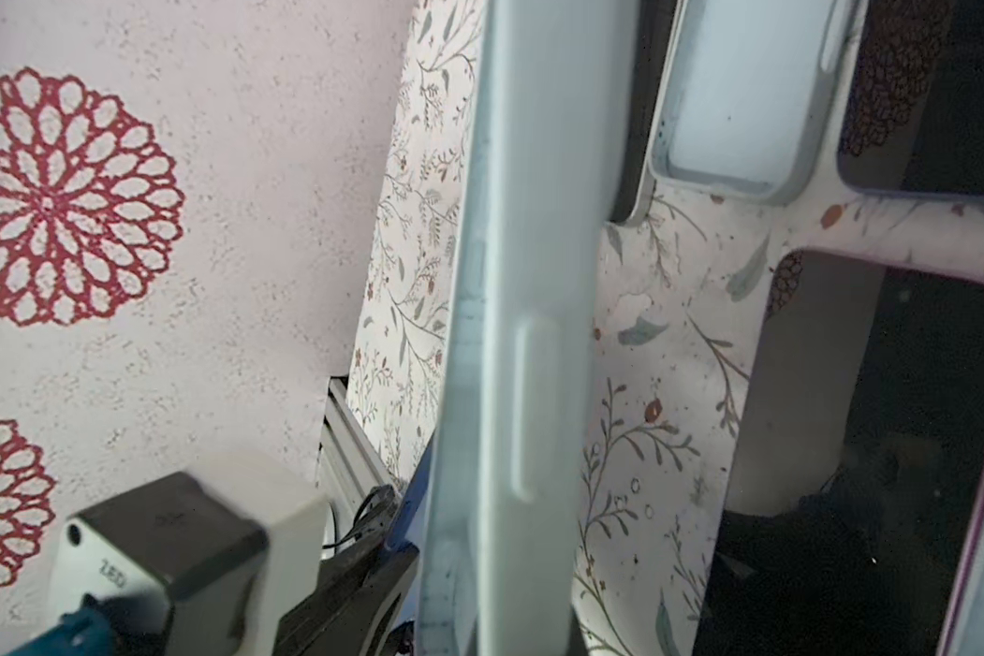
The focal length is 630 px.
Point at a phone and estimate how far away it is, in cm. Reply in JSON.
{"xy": [888, 358], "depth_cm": 17.0}
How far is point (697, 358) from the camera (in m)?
0.241
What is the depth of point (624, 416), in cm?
27.2
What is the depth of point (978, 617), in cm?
15.2
